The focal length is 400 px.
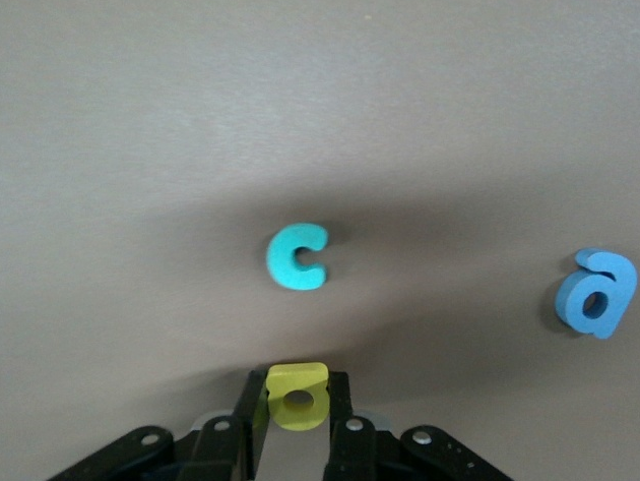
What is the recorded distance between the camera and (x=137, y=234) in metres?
0.151

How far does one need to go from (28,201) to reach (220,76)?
0.284 ft

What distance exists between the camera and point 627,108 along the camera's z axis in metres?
0.144

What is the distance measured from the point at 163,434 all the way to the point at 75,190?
0.095 metres

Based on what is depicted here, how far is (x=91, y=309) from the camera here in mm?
155

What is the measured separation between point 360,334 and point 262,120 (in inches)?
3.56

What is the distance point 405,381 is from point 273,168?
0.101 metres

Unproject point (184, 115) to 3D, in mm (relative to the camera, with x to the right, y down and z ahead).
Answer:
(-49, -45, 143)

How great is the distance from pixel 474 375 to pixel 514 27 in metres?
0.134

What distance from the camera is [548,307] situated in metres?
0.157

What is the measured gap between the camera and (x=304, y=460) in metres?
0.168

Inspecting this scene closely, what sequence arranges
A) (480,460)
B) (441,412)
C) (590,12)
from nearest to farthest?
1. (480,460)
2. (590,12)
3. (441,412)

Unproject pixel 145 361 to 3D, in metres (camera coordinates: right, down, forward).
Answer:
(-0.071, 0.049, 0.159)

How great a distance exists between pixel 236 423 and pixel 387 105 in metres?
0.119

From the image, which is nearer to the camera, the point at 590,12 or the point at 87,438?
the point at 590,12

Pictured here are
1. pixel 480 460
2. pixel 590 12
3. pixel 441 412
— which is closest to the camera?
pixel 480 460

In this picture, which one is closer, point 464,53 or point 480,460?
point 480,460

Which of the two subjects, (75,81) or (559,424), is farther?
(559,424)

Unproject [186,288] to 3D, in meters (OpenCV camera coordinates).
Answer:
(-0.052, 0.019, 0.154)

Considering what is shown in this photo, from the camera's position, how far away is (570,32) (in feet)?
0.458

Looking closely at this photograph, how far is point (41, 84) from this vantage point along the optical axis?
5.55 inches

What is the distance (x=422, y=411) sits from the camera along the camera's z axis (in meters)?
0.164

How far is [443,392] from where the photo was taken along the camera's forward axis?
0.534 ft
